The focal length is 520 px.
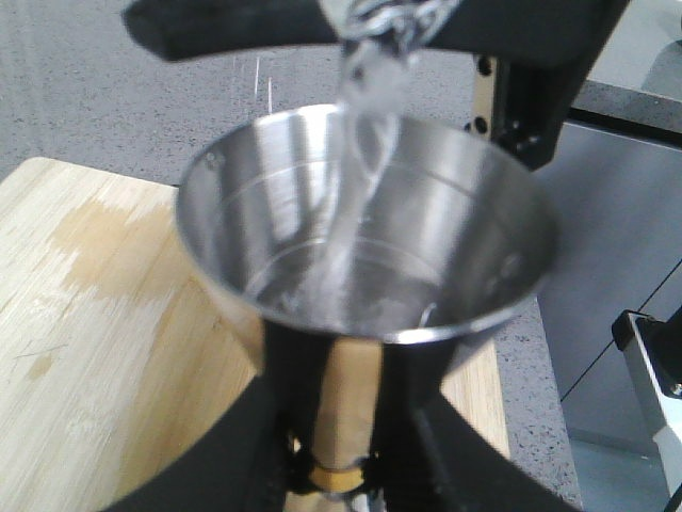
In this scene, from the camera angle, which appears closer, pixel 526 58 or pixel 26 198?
pixel 526 58

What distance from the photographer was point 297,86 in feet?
1.615

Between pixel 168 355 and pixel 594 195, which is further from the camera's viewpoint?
pixel 594 195

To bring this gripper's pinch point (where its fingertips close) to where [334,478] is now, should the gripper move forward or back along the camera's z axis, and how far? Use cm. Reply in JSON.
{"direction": "back", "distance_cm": 2.4}

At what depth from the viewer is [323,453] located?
8.6 cm

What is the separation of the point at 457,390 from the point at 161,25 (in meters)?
0.218

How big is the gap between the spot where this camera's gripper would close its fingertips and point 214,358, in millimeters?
135

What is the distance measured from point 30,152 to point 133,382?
20.7cm

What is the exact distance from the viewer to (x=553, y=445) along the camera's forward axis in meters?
0.258

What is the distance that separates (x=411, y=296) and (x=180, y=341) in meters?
0.162

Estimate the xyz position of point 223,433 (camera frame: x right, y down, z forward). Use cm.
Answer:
(-1.7, 2.9, 7.7)

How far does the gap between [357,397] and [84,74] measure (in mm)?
451

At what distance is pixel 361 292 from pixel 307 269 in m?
0.014

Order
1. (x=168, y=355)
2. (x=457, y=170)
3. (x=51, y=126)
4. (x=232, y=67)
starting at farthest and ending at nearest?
(x=232, y=67) > (x=51, y=126) > (x=168, y=355) > (x=457, y=170)

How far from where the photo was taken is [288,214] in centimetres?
9.8

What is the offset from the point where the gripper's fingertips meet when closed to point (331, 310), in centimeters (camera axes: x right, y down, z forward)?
(-0.2, -1.7, -0.3)

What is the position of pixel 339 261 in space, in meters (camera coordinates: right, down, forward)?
(0.000, 0.006, 0.110)

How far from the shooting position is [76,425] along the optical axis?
20.4 centimetres

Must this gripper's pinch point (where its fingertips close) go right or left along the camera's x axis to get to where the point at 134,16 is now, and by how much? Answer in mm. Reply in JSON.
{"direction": "left", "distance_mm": 30}

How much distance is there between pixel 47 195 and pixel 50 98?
14.4cm

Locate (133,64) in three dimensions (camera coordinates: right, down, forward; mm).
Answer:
(-181, -148, 461)

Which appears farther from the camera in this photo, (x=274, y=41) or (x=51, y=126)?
(x=51, y=126)

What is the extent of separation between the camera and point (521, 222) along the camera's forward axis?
81 millimetres

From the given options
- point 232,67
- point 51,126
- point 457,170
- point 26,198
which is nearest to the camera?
point 457,170

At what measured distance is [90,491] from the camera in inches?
7.37

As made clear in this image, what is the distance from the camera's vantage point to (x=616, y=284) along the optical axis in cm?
89.8

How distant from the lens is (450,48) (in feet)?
0.300
